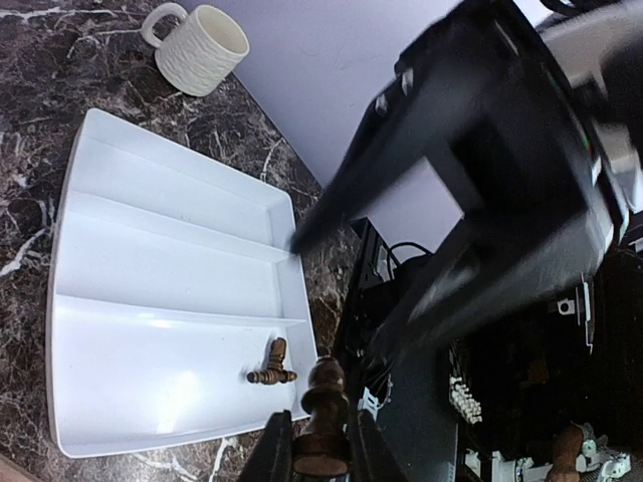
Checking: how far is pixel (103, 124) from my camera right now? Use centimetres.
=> 25.4 cm
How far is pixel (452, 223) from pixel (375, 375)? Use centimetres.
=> 34.7 cm
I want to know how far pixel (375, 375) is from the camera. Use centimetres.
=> 50.1 cm
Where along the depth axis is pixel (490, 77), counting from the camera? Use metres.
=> 0.076 m
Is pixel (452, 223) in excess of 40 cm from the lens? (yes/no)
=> yes
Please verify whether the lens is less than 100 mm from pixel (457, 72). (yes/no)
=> yes
